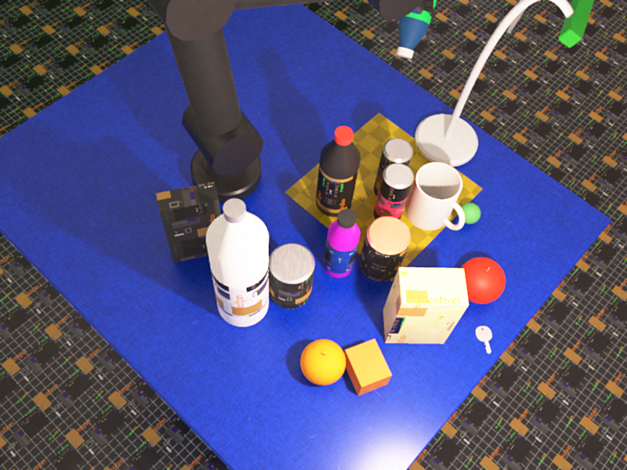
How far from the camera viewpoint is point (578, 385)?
2.068m

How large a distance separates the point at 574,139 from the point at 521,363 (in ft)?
3.192

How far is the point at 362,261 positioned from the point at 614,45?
7.297ft

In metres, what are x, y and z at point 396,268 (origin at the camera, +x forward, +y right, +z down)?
(1.145, 0.145, 0.058)

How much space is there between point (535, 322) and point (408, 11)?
1.470 m

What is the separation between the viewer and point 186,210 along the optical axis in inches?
40.91

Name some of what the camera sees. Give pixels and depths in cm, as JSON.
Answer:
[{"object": "box", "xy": [424, 305], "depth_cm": 98.2}, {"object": "key", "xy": [483, 336], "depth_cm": 113.3}]

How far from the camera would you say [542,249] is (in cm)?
122.9

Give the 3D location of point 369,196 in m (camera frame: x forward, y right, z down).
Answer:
(1.266, 0.107, -0.074)

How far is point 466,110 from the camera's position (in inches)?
102.40

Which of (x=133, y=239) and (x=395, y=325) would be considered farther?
(x=133, y=239)

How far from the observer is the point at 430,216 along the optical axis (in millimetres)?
1193

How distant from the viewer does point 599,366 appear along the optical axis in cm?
210.3

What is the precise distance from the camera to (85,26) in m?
2.711

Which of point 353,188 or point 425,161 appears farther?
point 425,161

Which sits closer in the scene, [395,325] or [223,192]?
[395,325]

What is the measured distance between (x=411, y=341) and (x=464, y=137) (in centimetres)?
45.3

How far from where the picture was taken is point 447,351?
112.0 centimetres
